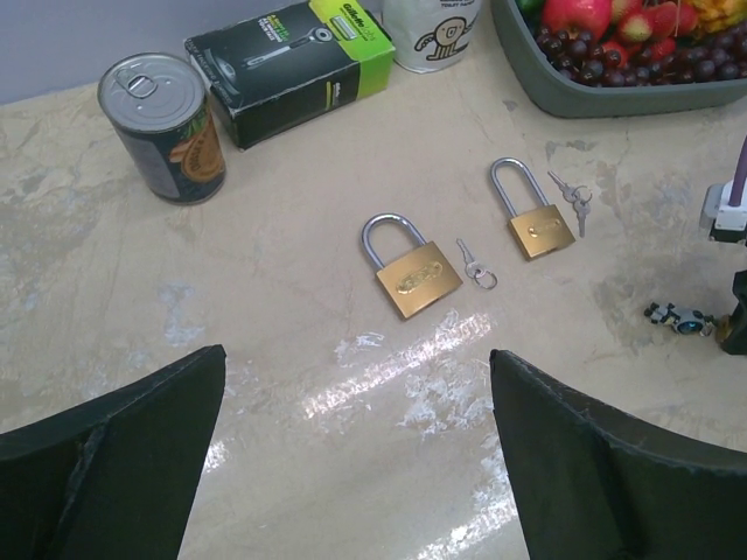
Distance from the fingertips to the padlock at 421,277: 11 inches.
